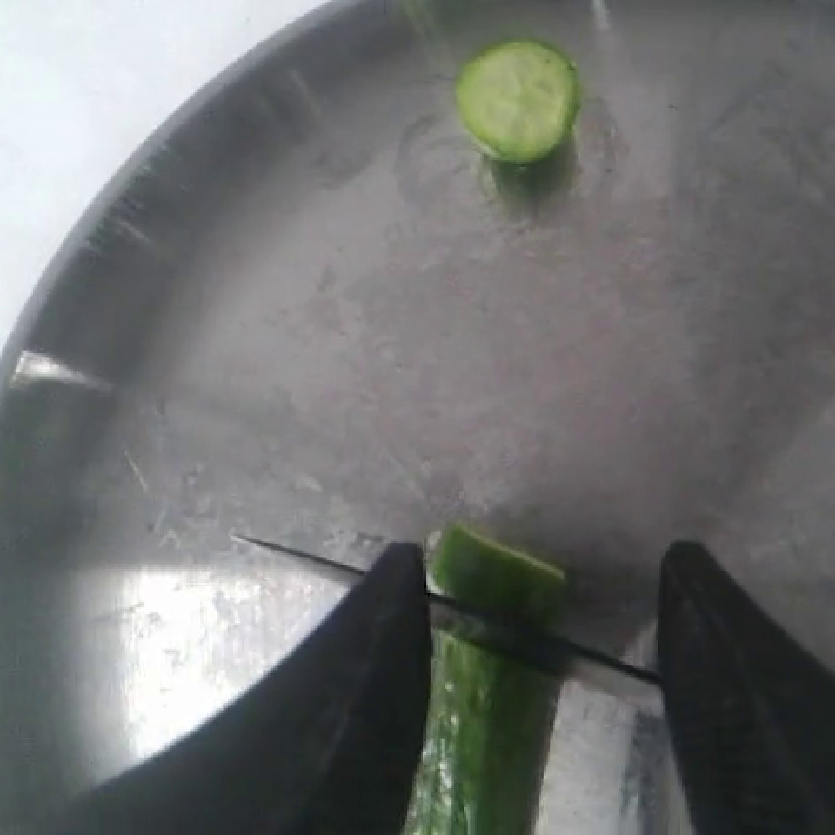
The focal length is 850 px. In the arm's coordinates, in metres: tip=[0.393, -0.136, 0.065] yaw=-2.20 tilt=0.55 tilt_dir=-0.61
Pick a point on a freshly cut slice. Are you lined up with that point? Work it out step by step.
Freshly cut slice: pixel (519, 94)
Spot straight below the gripper: (544, 602)
Gap right in the picture ≈ -0.005 m
Gap up in the picture ≈ 0.092 m
Picture right, in the arm's axes = (cos(yaw), sin(yaw)) = (cos(-2.20), sin(-2.20)) = (-0.589, -0.808)
Picture up, in the arm's axes = (-sin(yaw), cos(yaw)) = (0.808, -0.589)
Move = gap right × picture right + gap up × picture up = -0.005 × (-0.589, -0.808) + 0.092 × (0.808, -0.589) = (0.077, -0.050) m
New position = tip + move = (0.393, -0.136) + (0.077, -0.050) = (0.470, -0.186) m
Distance to move = √(0.077² + (-0.050)²) = 0.092 m
Lined up (within 0.02 m)? 0.092 ≥ 0.02, so no
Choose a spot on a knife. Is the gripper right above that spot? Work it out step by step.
Knife: pixel (630, 691)
Spot straight below the gripper: (544, 602)
Gap right in the picture ≈ 0.016 m
Gap up in the picture ≈ -0.017 m
Picture right, in the arm's axes = (cos(yaw), sin(yaw)) = (cos(-2.20), sin(-2.20)) = (-0.589, -0.808)
Picture up, in the arm's axes = (-sin(yaw), cos(yaw)) = (0.808, -0.589)
Move = gap right × picture right + gap up × picture up = 0.016 × (-0.589, -0.808) + (-0.017) × (0.808, -0.589) = (-0.023, -0.003) m
New position = tip + move = (0.393, -0.136) + (-0.023, -0.003) = (0.370, -0.139) m
Distance to move = √((-0.023)² + (-0.003)²) = 0.023 m
Lined up (within 0.02 m)? 0.023 ≥ 0.02, so no
